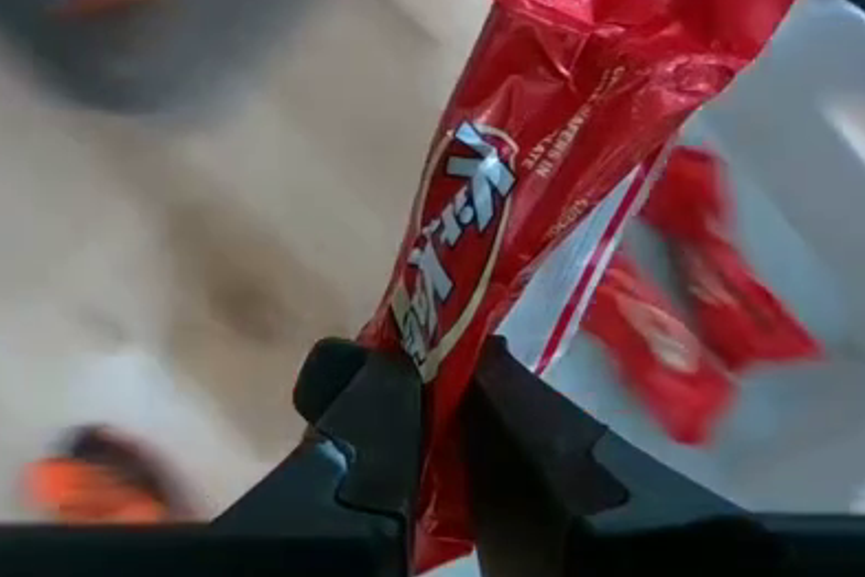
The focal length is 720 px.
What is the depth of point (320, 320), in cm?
24.8
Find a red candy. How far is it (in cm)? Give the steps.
Position in the image: (676, 379)
Edge pixels: (623, 377), (687, 327)
Apparent size = sqrt((687 - 623)**2 + (377 - 327)**2) = 81 px
Real size ~ 2.8 cm
Depth = focal length * real size / apparent size = 720 * 2.8 / 81 = 24.9 cm
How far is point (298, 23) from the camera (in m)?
0.25
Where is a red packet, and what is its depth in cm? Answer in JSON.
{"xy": [612, 47], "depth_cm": 8.5}
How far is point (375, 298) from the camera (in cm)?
25.1
